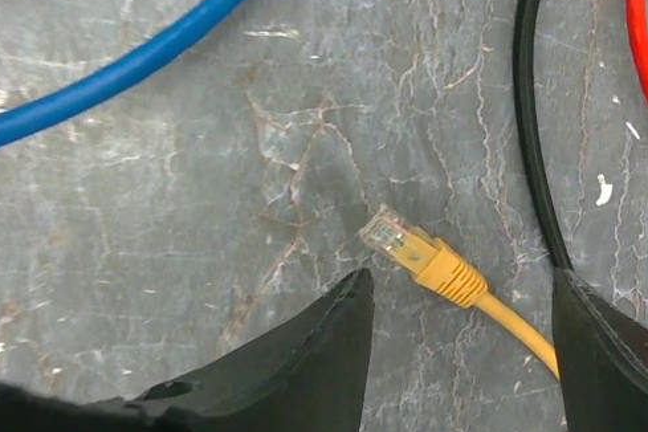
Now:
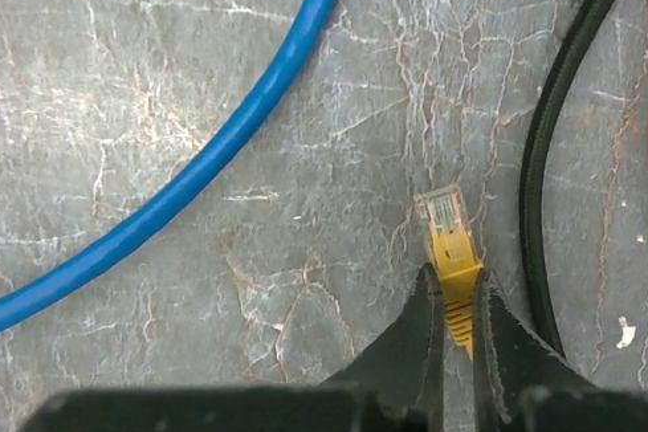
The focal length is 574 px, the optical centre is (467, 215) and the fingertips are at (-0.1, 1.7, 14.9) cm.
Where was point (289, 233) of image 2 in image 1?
[306, 72]
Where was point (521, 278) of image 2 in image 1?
[514, 131]
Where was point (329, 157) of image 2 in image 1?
out of view
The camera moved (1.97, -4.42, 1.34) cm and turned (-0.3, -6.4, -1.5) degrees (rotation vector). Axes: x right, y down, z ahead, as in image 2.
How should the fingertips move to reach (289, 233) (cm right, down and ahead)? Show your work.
Match in image 1: (306, 72)
Lens distortion: small
With the camera's turn undone = (306, 72) rotated by (0.3, 6.4, 1.5) degrees = (377, 69)
Disparity in y = 69 − 233 = -164 px
Pixels from centre = 69 − 215 = -146 px
Depth = (focal length × move down − pixels from centre × move ahead) / disparity = (574 × (-4.42) − (-146) × 1.34) / (-164) = (-2537.08 − (-195.64)) / (-164) = -2341.44 / (-164) = 14.3 cm
Right of the camera = (x − centre x) × depth / focal length = (289 − 467) × 14.3 / 574 = -4.4 cm
Down from the camera = (y − centre y) × depth / focal length = (233 − 215) × 14.3 / 574 = 0.4 cm
Offset = (right, down, depth) − fingertips = (-4.4, 0.4, 14.3) − (-0.1, 1.7, 14.9) = (-4.3, -1.3, -0.6) cm
Between the fingers? maybe
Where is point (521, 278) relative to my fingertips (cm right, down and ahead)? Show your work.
Match in image 1: (514, 131)
Lens distortion: small
With the camera's turn undone = (514, 131) rotated by (0.3, 6.4, 1.5) degrees = (582, 129)
Disparity in y = 129 − 278 = -149 px
Pixels from centre = 129 − 215 = -86 px
Depth = (focal length × move down − pixels from centre × move ahead) / disparity = (574 × (-4.42) − (-86) × 1.34) / (-149) = (-2537.08 − (-115.24)) / (-149) = -2421.84 / (-149) = 16.3 cm
Right of the camera = (x − centre x) × depth / focal length = (521 − 467) × 16.3 / 574 = 1.5 cm
Down from the camera = (y − centre y) × depth / focal length = (278 − 215) × 16.3 / 574 = 1.8 cm
Offset = (right, down, depth) − fingertips = (1.5, 1.8, 16.3) − (-0.1, 1.7, 14.9) = (1.6, 0.1, 1.4) cm
Between the fingers? maybe
